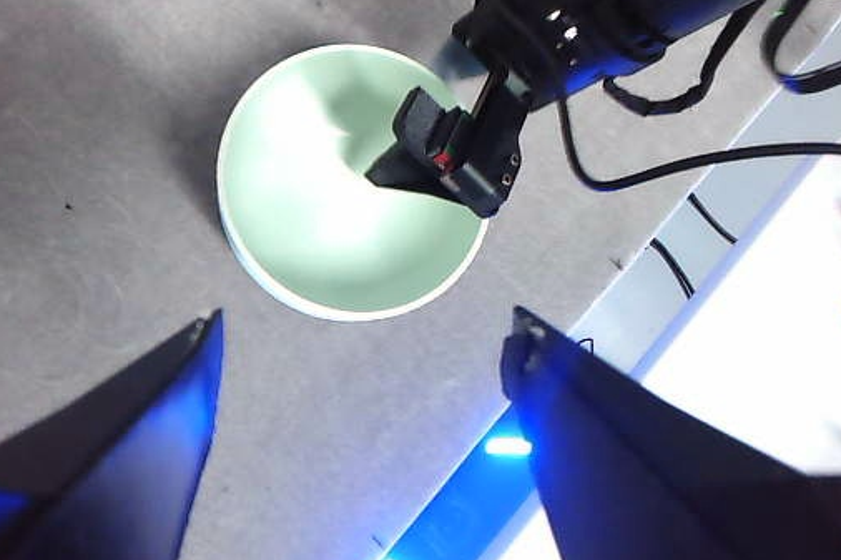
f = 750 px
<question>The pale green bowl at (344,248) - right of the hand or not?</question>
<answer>nope</answer>
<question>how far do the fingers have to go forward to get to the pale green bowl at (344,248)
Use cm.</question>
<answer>27.1 cm</answer>
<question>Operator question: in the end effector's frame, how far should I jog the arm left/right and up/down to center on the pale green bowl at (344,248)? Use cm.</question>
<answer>1.2 cm left; 11.2 cm down</answer>
